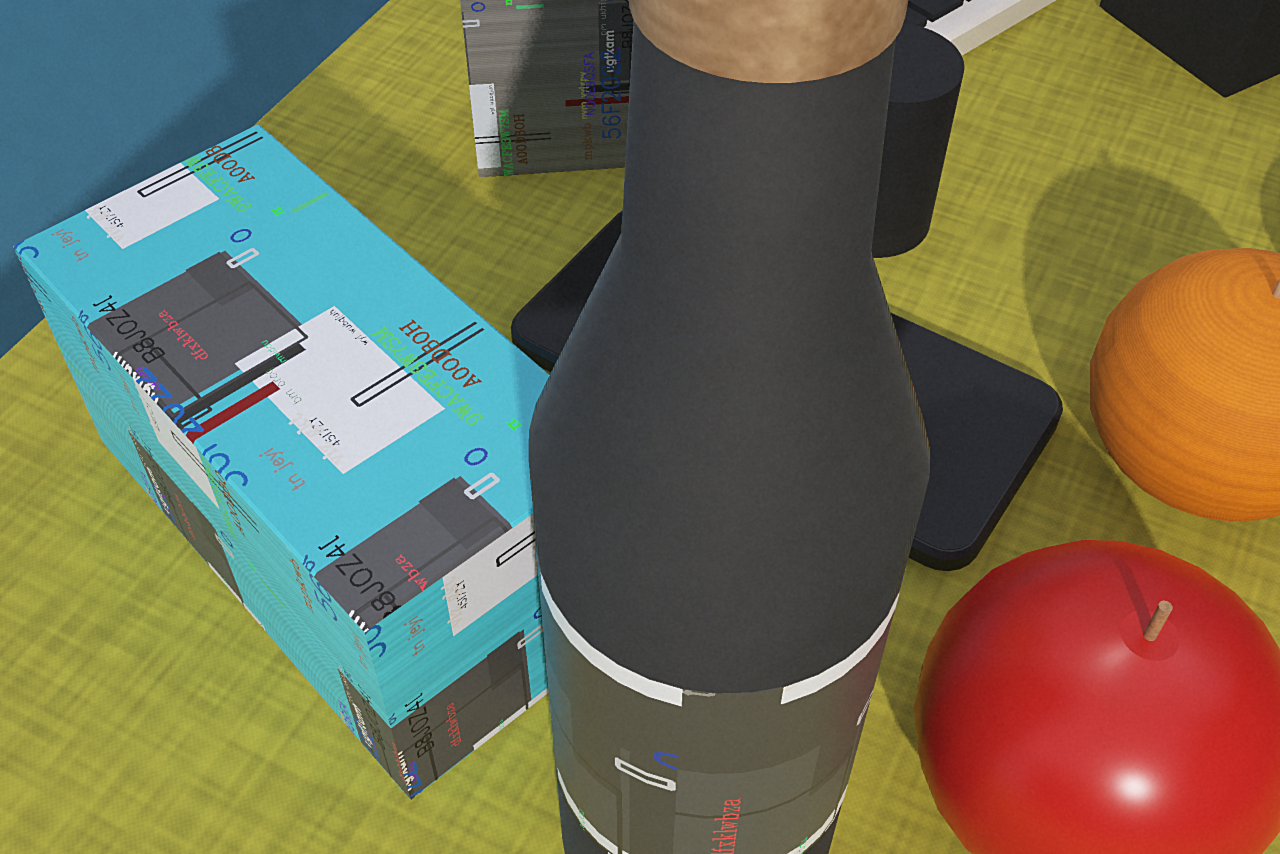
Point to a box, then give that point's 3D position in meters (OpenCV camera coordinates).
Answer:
(317,437), at (-0.067, 0.002, 0.294)

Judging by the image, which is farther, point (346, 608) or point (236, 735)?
point (236, 735)

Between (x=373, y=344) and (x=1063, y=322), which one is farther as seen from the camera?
(x=1063, y=322)

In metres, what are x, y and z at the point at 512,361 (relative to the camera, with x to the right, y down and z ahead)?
(-0.028, -0.014, 0.307)

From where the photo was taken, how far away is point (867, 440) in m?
0.19

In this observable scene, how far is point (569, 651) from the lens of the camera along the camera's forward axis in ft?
0.74

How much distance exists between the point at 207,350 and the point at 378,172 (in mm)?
165

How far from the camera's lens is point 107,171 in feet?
3.01

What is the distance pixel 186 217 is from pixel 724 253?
0.695 feet

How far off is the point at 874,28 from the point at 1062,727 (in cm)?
16.3

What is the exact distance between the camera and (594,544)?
196 millimetres

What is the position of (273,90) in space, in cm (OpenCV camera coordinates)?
(-27.1, -24.9, 104.5)

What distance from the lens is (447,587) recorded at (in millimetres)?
276

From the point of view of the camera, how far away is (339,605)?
0.27 metres

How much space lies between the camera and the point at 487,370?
30.6 cm

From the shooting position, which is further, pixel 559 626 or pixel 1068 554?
pixel 1068 554

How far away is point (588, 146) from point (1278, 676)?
0.27 metres

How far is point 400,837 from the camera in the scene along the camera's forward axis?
31.6 centimetres
